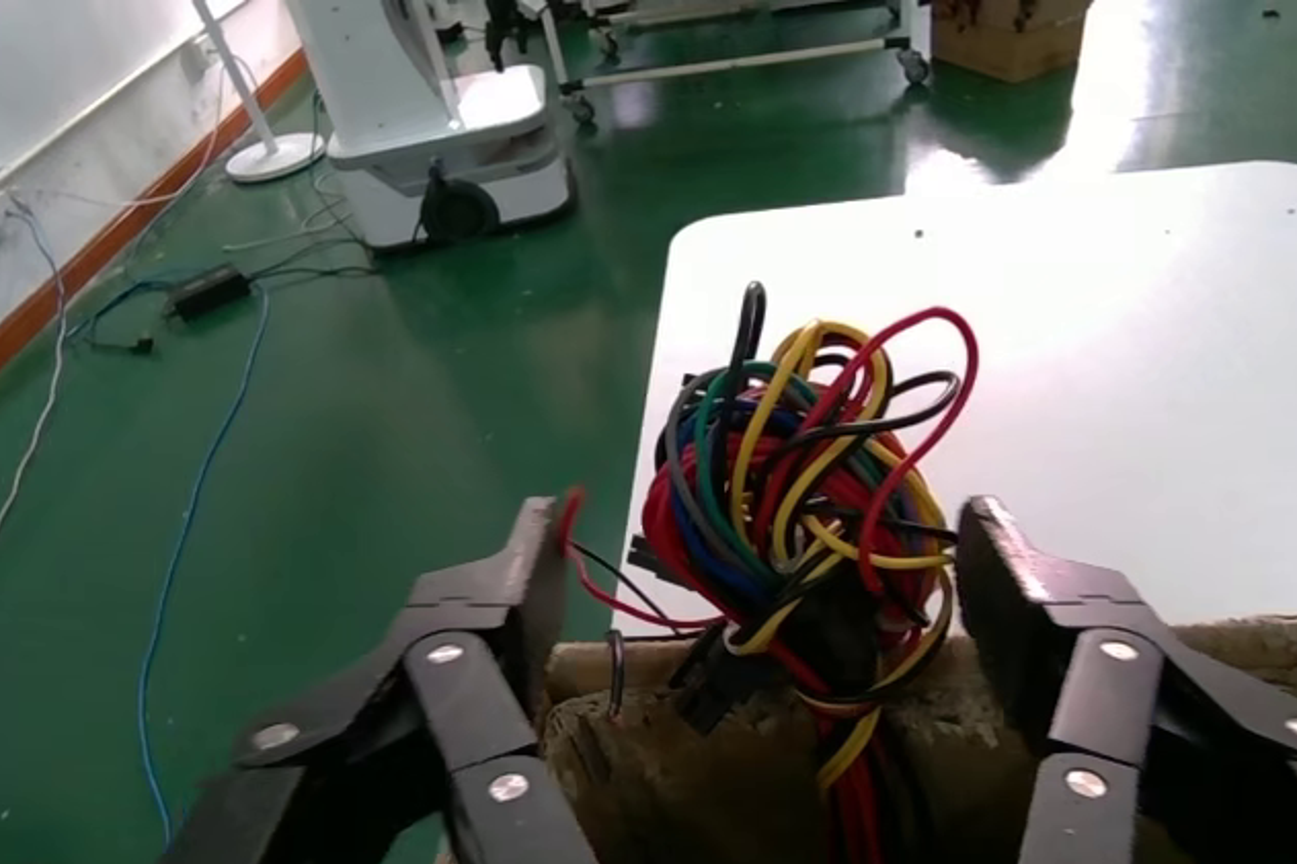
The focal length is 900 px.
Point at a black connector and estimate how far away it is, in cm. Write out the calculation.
Location: (216, 286)
Edges: (171, 308), (246, 275)
Apparent size = sqrt((246 - 171)**2 + (308 - 275)**2) = 82 px
Real size ~ 20.9 cm
Depth = focal length * real size / apparent size = 900 * 20.9 / 82 = 229.4 cm
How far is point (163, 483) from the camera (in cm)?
189.4
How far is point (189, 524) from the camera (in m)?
1.789
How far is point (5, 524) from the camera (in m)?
1.880
